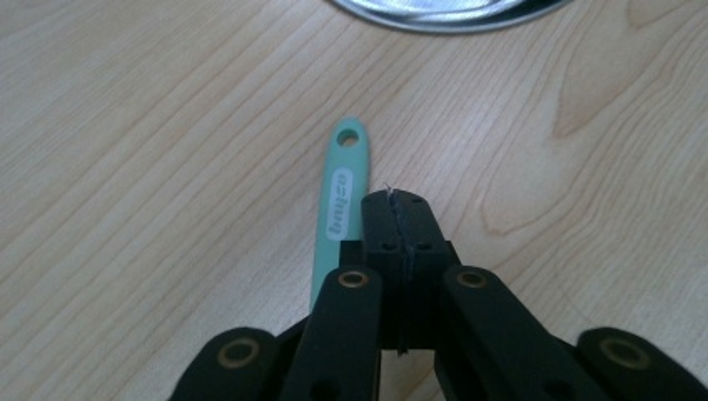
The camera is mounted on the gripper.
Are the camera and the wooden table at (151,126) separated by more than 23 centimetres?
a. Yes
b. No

b.

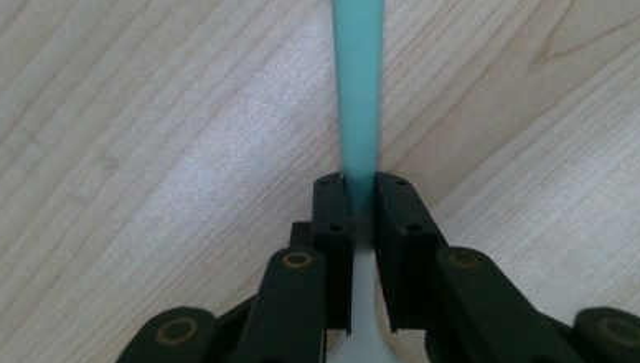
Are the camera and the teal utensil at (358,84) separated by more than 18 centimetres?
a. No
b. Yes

a.

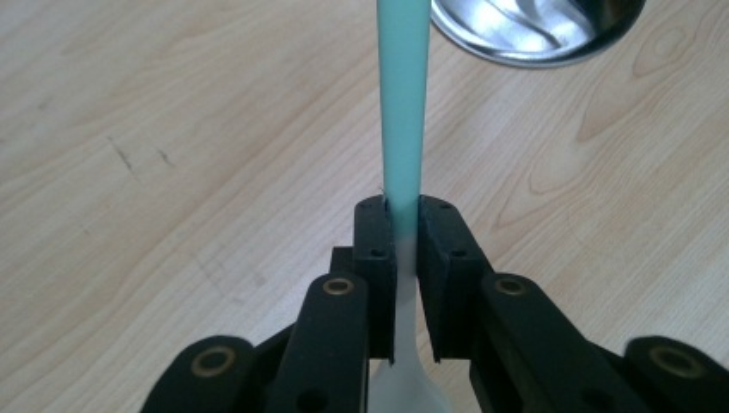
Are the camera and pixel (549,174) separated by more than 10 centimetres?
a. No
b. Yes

b.

